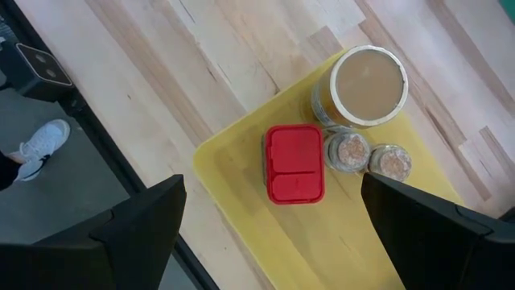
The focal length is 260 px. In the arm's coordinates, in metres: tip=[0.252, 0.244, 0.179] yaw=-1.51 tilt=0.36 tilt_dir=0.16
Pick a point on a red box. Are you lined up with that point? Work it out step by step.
Red box: pixel (295, 163)
Where the gripper would land: (273, 166)
Offset right in the picture ~ 0.018 m
Offset up in the picture ~ 0.002 m
Picture right, in the arm's axes = (cos(yaw), sin(yaw)) = (cos(-1.51), sin(-1.51)) = (0.061, -0.998)
Picture up, in the arm's axes = (-sin(yaw), cos(yaw)) = (0.998, 0.061)
Move = offset right * picture right + offset up * picture up = 0.018 * (0.061, -0.998) + 0.002 * (0.998, 0.061) = (0.003, -0.018) m
Goal = tip + move = (0.252, 0.244) + (0.003, -0.018) = (0.255, 0.226) m
Distance to move = sqrt(0.003**2 + (-0.018)**2) = 0.018 m
Lined up (within 0.02 m)? 0.018 < 0.02, so yes
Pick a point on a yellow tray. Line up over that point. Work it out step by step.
Yellow tray: pixel (242, 162)
Where the gripper would land: (273, 166)
Offset right in the picture ~ -0.032 m
Offset up in the picture ~ -0.002 m
Picture right, in the arm's axes = (cos(yaw), sin(yaw)) = (cos(-1.51), sin(-1.51)) = (0.061, -0.998)
Picture up, in the arm's axes = (-sin(yaw), cos(yaw)) = (0.998, 0.061)
Move = offset right * picture right + offset up * picture up = -0.032 * (0.061, -0.998) + (-0.002) * (0.998, 0.061) = (-0.004, 0.032) m
Goal = tip + move = (0.252, 0.244) + (-0.004, 0.032) = (0.248, 0.276) m
Distance to move = sqrt((-0.004)**2 + 0.032**2) = 0.032 m
Already lined up (within 0.02 m)? 0.032 >= 0.02, so no
